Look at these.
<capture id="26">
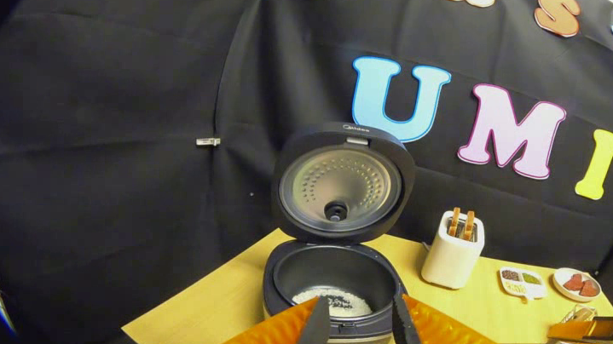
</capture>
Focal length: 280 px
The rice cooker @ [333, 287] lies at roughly 48.9 centimeters from the camera.
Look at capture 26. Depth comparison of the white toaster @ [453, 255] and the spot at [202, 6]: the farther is the spot at [202, 6].
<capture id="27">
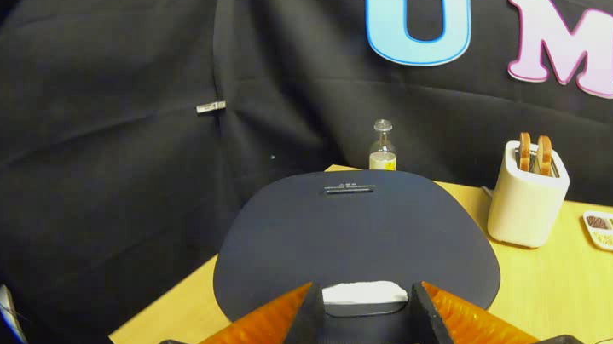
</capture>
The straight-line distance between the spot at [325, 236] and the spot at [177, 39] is 84.1 centimeters.
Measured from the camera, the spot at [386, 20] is 61.4 centimeters away.
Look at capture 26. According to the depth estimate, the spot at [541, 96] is 62.5 centimeters from the camera.
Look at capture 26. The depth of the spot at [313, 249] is 47.4 centimeters.
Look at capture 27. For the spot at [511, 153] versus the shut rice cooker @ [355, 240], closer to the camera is the shut rice cooker @ [355, 240].
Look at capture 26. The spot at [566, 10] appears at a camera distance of 47.0 centimeters.
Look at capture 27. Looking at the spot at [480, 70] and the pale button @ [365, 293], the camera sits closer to the pale button @ [365, 293].
